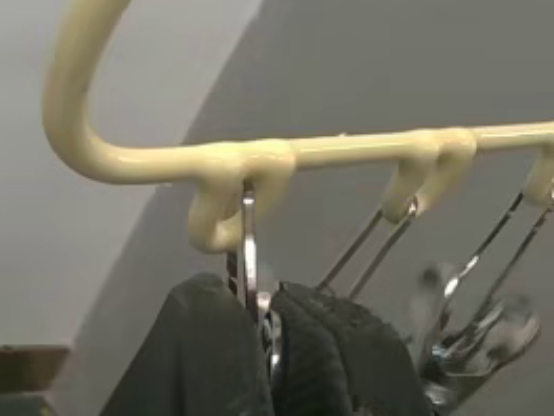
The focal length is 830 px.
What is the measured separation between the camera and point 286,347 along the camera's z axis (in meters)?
0.083

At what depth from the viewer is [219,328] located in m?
0.079

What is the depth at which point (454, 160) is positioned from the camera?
5.48 inches

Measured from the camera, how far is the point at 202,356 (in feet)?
0.244

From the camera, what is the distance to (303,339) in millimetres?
81
